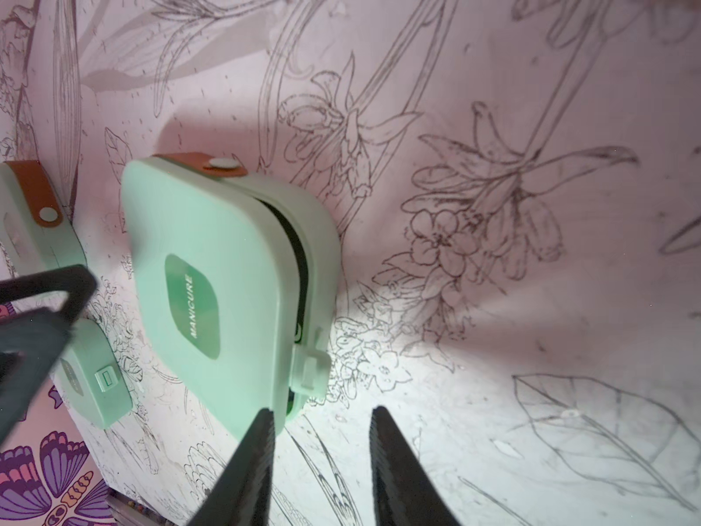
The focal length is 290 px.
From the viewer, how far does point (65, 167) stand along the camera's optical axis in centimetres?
21.0

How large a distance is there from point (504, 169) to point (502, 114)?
0.044 ft

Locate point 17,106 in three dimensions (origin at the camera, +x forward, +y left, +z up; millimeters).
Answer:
(220, 283, 124)

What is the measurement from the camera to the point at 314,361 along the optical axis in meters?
0.107

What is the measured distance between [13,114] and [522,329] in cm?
39.9

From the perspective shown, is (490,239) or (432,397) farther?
(432,397)

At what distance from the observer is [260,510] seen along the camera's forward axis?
0.078 m

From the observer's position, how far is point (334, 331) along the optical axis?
0.132 meters

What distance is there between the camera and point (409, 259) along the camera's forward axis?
0.106 m

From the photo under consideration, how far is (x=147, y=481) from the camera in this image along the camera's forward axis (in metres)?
0.362

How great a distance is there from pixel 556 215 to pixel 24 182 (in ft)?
1.152

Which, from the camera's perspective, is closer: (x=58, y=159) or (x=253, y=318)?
(x=253, y=318)

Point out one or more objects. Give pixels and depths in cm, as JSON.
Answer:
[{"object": "latch", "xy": [308, 364], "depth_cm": 10.7}, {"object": "case", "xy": [217, 255], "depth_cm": 10.4}]

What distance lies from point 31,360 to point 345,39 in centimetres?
14.8

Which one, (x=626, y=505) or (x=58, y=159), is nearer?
(x=626, y=505)

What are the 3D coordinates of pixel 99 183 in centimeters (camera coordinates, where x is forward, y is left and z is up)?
(19.2, 18.0, 5.3)

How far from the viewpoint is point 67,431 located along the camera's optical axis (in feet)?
1.737

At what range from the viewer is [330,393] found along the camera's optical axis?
5.75 inches
